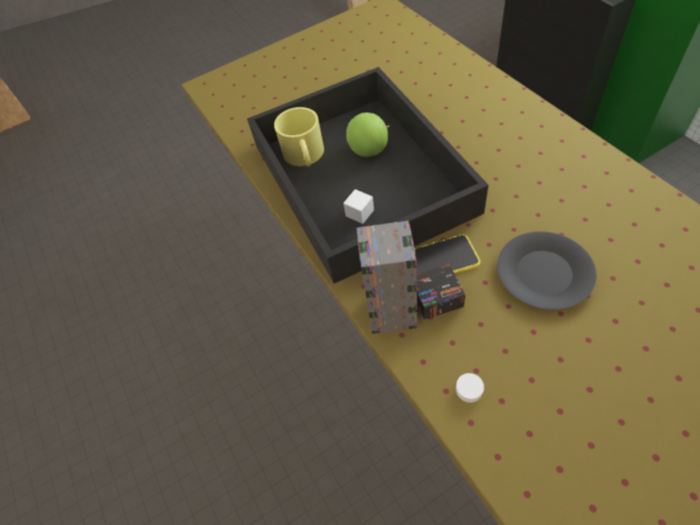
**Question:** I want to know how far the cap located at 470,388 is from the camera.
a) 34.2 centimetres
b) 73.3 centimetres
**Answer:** b

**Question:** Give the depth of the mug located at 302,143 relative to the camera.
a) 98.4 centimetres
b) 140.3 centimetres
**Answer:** a

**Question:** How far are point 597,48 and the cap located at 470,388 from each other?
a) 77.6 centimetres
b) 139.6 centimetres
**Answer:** b

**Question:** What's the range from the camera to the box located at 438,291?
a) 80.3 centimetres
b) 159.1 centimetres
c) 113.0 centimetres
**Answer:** a

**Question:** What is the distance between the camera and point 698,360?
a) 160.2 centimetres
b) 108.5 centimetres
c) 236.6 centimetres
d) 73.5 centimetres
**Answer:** d

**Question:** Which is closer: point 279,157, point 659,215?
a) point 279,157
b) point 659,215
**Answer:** b

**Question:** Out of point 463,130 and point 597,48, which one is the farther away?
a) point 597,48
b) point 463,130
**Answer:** a

